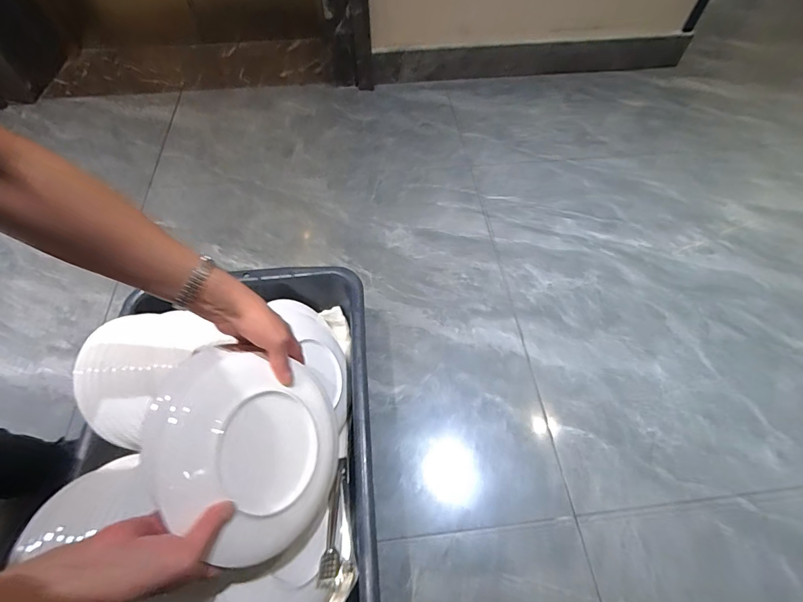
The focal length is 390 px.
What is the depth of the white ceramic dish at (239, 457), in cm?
42.5
